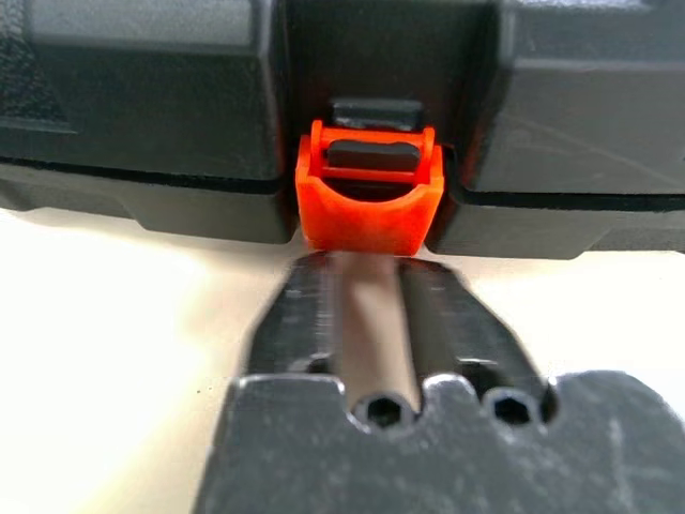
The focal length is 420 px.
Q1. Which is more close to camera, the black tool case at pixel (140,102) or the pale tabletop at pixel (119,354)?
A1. The black tool case is in front.

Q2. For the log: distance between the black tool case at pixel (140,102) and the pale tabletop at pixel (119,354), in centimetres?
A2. It comes to 6.3 centimetres.

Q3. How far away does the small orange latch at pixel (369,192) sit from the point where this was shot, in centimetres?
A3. Roughly 7.9 centimetres.

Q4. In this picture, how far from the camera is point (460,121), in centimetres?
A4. About 7.4 centimetres.

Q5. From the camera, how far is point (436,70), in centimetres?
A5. Its depth is about 7.0 centimetres.

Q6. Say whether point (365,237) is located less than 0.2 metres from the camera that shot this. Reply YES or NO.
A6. YES

